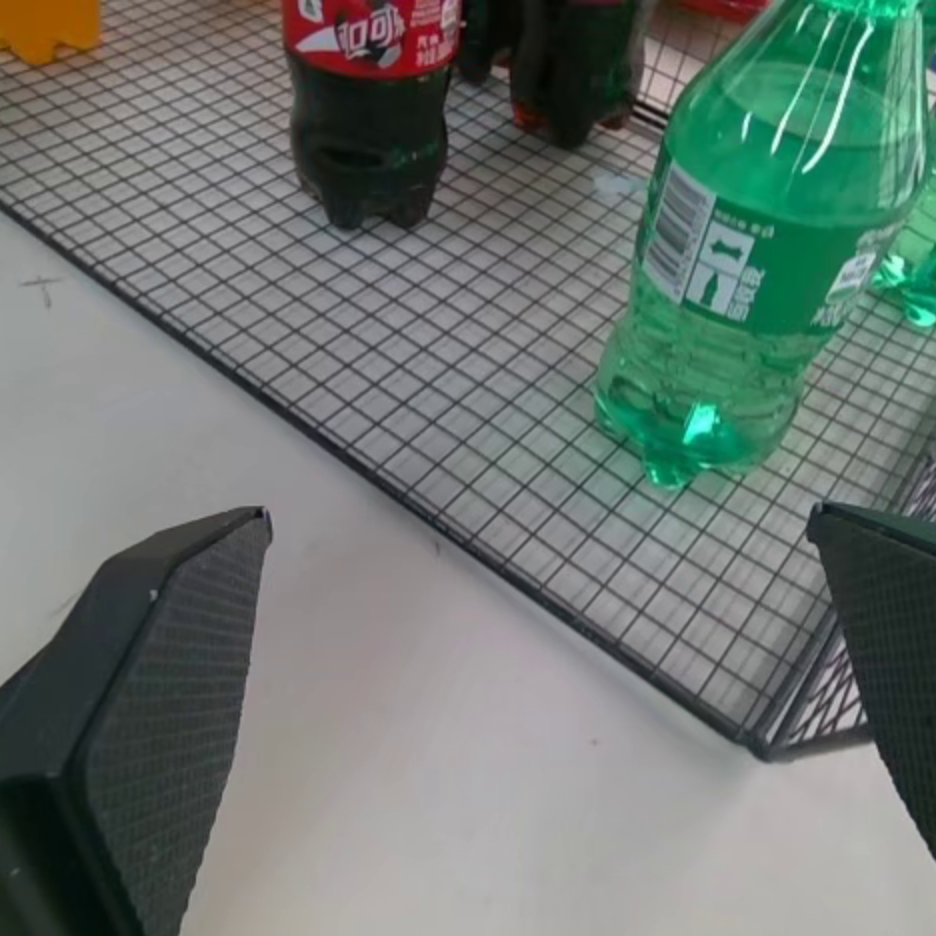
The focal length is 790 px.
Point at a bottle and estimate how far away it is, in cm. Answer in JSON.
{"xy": [789, 175], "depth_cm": 17.4}
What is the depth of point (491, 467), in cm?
25.3
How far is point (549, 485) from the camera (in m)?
0.251
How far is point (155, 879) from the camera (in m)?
0.066
